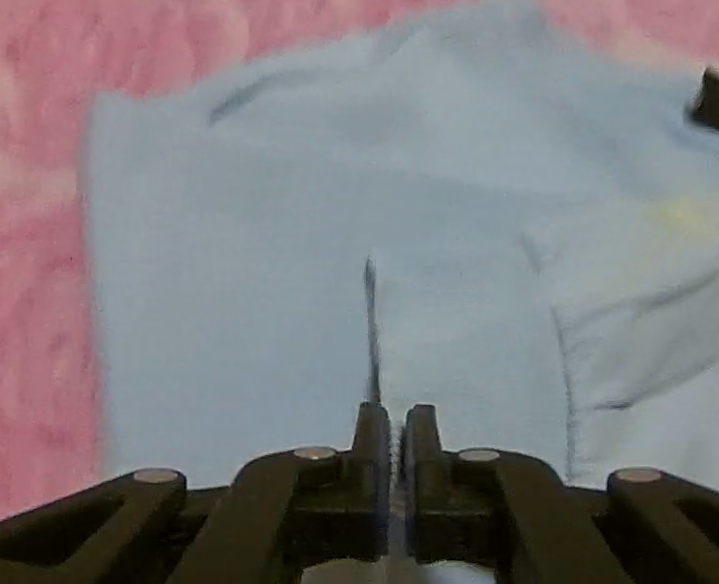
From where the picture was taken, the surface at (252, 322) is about 0.20 metres away.
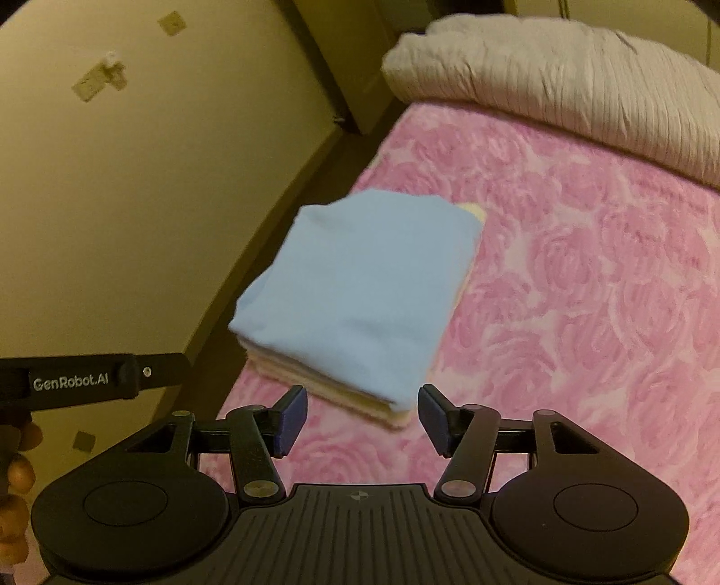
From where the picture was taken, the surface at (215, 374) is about 1.19 metres away.
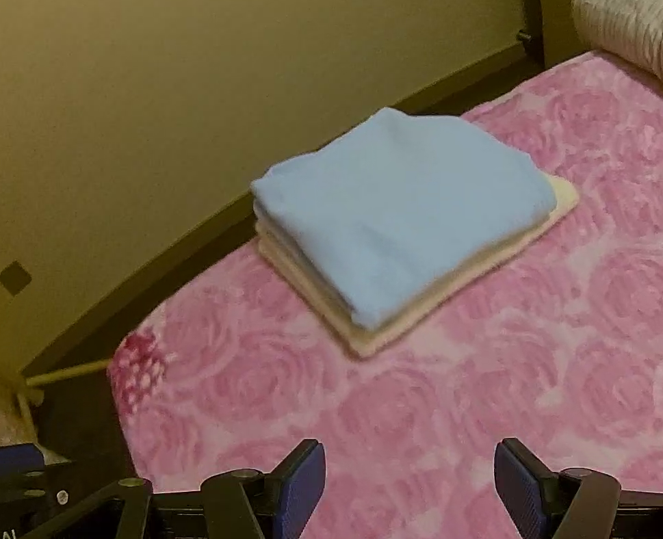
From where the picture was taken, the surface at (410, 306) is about 0.51 metres away.
